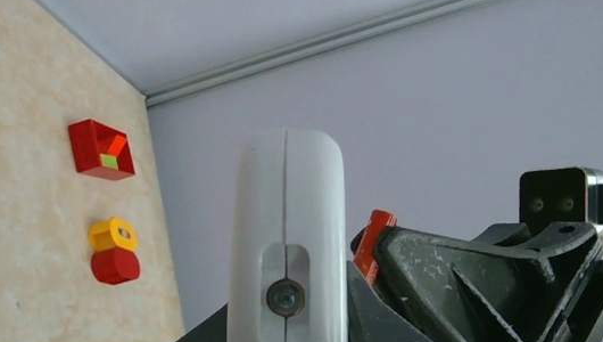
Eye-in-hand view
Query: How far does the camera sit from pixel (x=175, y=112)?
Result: approx. 98.7 centimetres
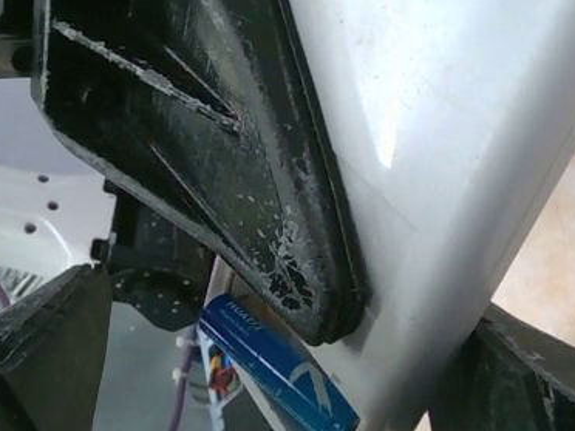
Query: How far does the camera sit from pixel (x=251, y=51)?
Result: approx. 10.2 centimetres
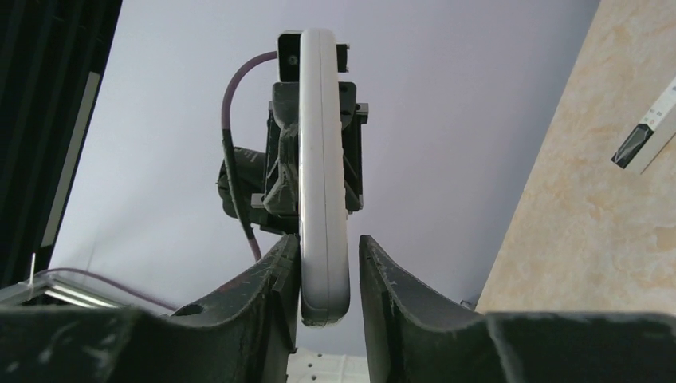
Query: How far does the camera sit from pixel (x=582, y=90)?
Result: approx. 59.3 centimetres
